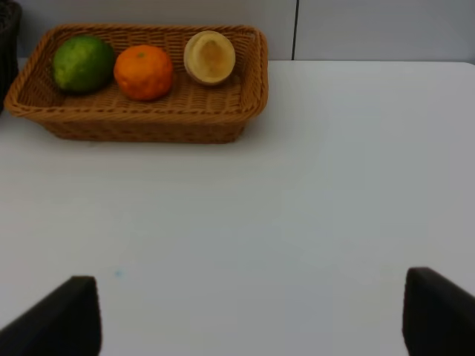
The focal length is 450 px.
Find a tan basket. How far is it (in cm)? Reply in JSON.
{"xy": [149, 119], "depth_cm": 53.4}
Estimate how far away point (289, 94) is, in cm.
67.4
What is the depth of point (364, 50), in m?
0.738
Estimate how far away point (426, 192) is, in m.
0.538
